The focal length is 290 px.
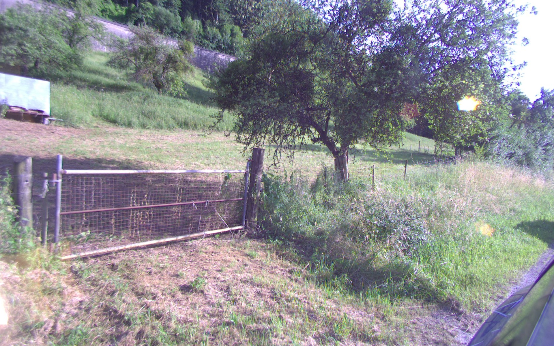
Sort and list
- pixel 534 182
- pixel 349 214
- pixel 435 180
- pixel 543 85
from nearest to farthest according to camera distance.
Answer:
pixel 349 214
pixel 435 180
pixel 534 182
pixel 543 85

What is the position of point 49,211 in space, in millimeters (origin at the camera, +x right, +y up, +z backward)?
(-4386, -782, -5613)

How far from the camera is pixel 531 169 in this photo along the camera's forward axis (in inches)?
760

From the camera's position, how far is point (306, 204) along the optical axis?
632 cm

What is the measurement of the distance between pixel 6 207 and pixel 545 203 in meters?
17.1

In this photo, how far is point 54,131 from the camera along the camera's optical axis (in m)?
15.8

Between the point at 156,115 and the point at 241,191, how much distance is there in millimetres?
21672

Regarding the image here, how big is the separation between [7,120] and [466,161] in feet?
88.0

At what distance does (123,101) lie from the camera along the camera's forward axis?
25741 mm

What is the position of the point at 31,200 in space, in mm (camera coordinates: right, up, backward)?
(-5163, -635, -6114)

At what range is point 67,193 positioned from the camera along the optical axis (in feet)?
23.2

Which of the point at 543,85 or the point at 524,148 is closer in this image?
the point at 524,148

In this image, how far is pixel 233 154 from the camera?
56.4 ft

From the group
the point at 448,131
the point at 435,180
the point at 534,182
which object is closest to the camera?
the point at 448,131

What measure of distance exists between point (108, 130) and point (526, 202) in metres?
22.6

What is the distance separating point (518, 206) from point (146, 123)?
23648 millimetres

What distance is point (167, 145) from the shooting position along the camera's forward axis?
1761 cm

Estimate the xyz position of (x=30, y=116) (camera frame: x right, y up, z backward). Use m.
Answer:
(-15.14, 3.22, -17.87)

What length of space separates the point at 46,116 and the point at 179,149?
885 cm

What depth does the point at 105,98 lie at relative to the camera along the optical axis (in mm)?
24751

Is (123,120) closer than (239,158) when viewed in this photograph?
No

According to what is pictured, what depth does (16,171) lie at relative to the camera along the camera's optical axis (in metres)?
8.38

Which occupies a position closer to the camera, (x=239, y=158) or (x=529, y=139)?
(x=239, y=158)
